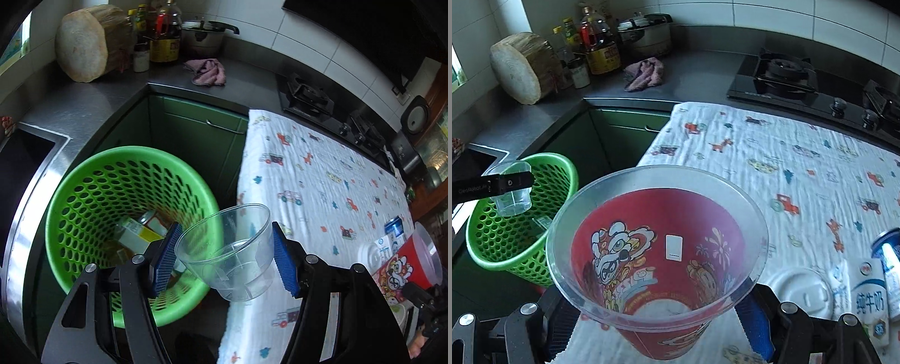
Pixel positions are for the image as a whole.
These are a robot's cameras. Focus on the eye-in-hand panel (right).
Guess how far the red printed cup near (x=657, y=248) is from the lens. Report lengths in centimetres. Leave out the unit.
13

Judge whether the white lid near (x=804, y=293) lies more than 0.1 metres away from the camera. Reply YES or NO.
YES

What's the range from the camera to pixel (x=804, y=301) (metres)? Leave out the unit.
0.19

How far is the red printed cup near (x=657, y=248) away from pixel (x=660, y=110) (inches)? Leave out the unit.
21

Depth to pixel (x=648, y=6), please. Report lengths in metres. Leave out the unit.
0.82

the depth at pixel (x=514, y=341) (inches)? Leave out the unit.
2

